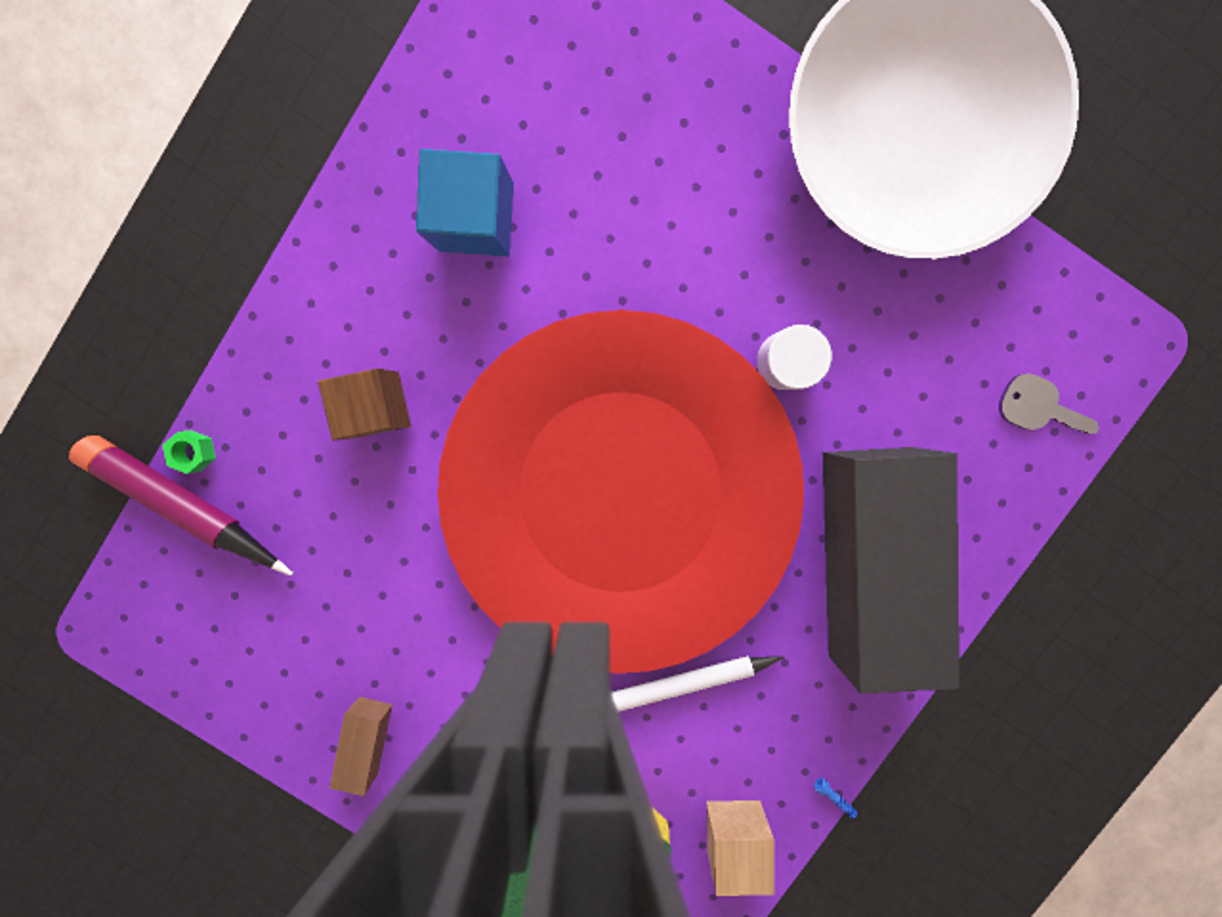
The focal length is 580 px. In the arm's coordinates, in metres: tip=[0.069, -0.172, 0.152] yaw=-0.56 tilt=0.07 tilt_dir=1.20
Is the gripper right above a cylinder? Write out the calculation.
Cylinder: pixel (795, 358)
Going straight down, the gripper lands at: (599, 493)
Error right in the picture ~ 0.095 m
Error up in the picture ~ 0.069 m
Picture right, in the arm's axes = (cos(yaw), sin(yaw)) = (cos(-0.56), sin(-0.56)) = (0.847, -0.531)
Picture up, in the arm's axes = (-sin(yaw), cos(yaw)) = (0.531, 0.847)
Move = error right * picture right + error up * picture up = 0.095 * (0.847, -0.531) + 0.069 * (0.531, 0.847) = (0.117, 0.008) m
New position = tip + move = (0.069, -0.172) + (0.117, 0.008) = (0.186, -0.164) m
Distance to move = sqrt(0.117**2 + 0.008**2) = 0.117 m
Lined up (within 0.02 m)? 0.117 >= 0.02, so no
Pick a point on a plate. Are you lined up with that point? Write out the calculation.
Plate: pixel (623, 486)
Going straight down, the gripper lands at: (599, 493)
Error right in the picture ~ 0.013 m
Error up in the picture ~ 0.004 m
Picture right, in the arm's axes = (cos(yaw), sin(yaw)) = (cos(-0.56), sin(-0.56)) = (0.847, -0.531)
Picture up, in the arm's axes = (-sin(yaw), cos(yaw)) = (0.531, 0.847)
Move = error right * picture right + error up * picture up = 0.013 * (0.847, -0.531) + 0.004 * (0.531, 0.847) = (0.013, -0.004) m
New position = tip + move = (0.069, -0.172) + (0.013, -0.004) = (0.082, -0.176) m
Distance to move = sqrt(0.013**2 + (-0.004)**2) = 0.014 m
Lined up (within 0.02 m)? 0.014 < 0.02, so yes
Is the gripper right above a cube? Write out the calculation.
Cube: pixel (464, 201)
Going straight down, the gripper lands at: (599, 493)
Error right in the picture ~ -0.060 m
Error up in the picture ~ 0.138 m
Picture right, in the arm's axes = (cos(yaw), sin(yaw)) = (cos(-0.56), sin(-0.56)) = (0.847, -0.531)
Picture up, in the arm's axes = (-sin(yaw), cos(yaw)) = (0.531, 0.847)
Move = error right * picture right + error up * picture up = -0.060 * (0.847, -0.531) + 0.138 * (0.531, 0.847) = (0.022, 0.149) m
New position = tip + move = (0.069, -0.172) + (0.022, 0.149) = (0.091, -0.023) m
Distance to move = sqrt(0.022**2 + 0.149**2) = 0.151 m
Lined up (within 0.02 m)? 0.151 >= 0.02, so no
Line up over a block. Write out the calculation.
Block: pixel (363, 404)
Going straight down, the gripper lands at: (599, 493)
Error right in the picture ~ -0.112 m
Error up in the picture ~ 0.048 m
Picture right, in the arm's axes = (cos(yaw), sin(yaw)) = (cos(-0.56), sin(-0.56)) = (0.847, -0.531)
Picture up, in the arm's axes = (-sin(yaw), cos(yaw)) = (0.531, 0.847)
Move = error right * picture right + error up * picture up = -0.112 * (0.847, -0.531) + 0.048 * (0.531, 0.847) = (-0.069, 0.100) m
New position = tip + move = (0.069, -0.172) + (-0.069, 0.100) = (0.000, -0.072) m
Distance to move = sqrt((-0.069)**2 + 0.100**2) = 0.121 m
Lined up to begin with (within 0.02 m)? 0.121 >= 0.02, so no
